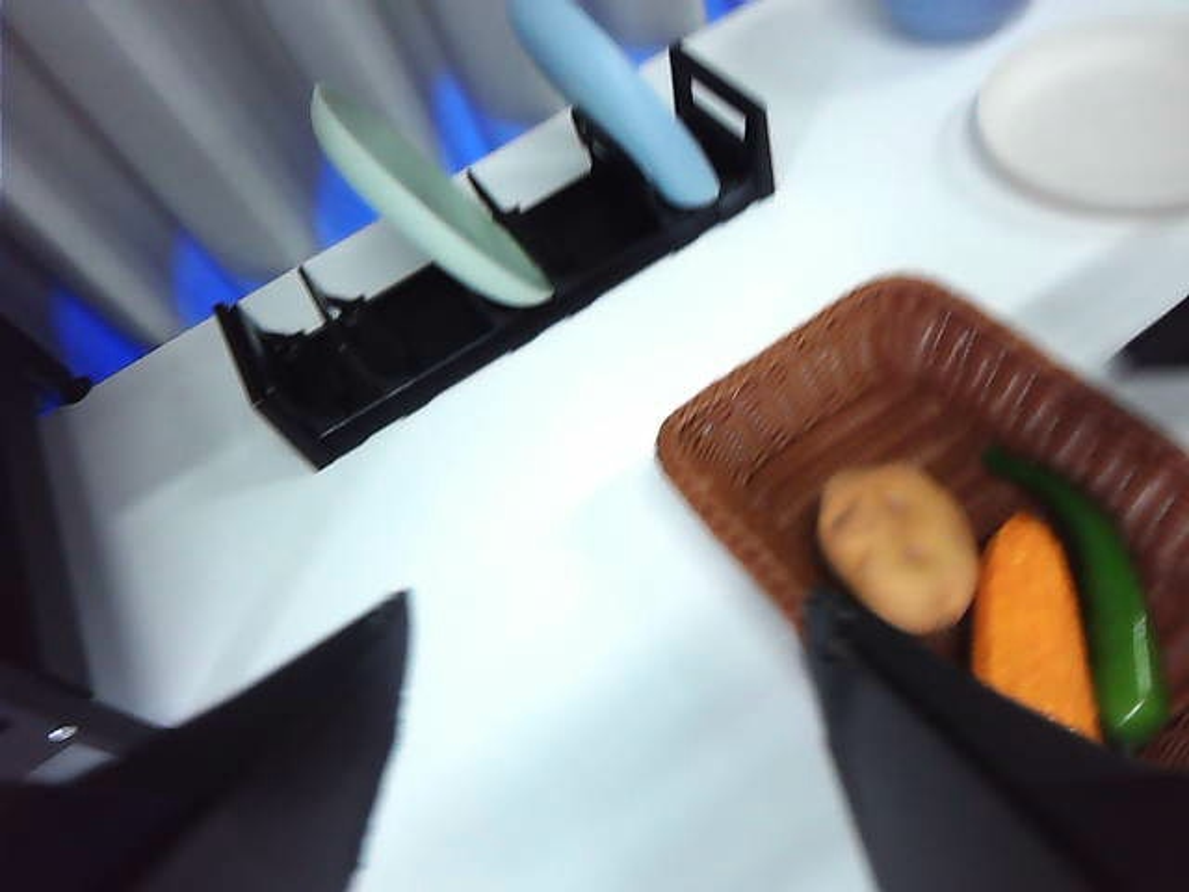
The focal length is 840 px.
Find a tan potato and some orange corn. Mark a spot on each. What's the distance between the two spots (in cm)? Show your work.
Tan potato: at (898, 537), depth: about 40.1 cm
Orange corn: at (1030, 640), depth: about 37.5 cm
Gap in the image plane: about 6.4 cm
Depth gap = 40.1 - 37.5 = 2.6 cm
Straight-line distance = sqrt(gap in the image plane^2 + depth gap^2) = sqrt(6.4^2 + 2.6^2) = 6.9 cm
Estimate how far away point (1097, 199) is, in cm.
57.2
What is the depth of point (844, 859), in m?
0.397
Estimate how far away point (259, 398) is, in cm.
56.0
